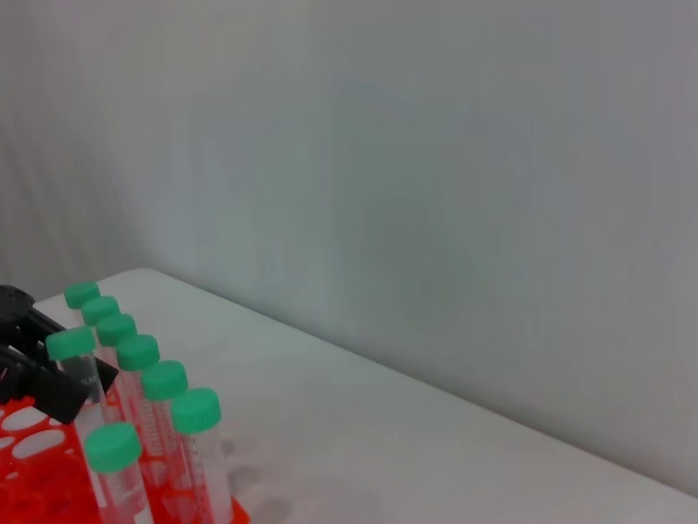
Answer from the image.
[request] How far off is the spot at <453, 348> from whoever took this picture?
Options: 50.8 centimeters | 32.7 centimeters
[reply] 50.8 centimeters
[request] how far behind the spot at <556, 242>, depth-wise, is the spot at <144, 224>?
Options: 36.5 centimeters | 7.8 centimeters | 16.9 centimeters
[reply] 36.5 centimeters
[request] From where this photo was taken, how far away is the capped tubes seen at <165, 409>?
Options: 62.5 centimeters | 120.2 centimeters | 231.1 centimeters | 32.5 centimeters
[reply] 32.5 centimeters
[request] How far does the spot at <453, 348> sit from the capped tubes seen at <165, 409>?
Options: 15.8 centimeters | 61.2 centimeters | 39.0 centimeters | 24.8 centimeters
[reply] 24.8 centimeters
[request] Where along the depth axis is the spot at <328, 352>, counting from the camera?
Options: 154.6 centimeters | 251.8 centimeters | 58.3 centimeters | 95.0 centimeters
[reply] 58.3 centimeters
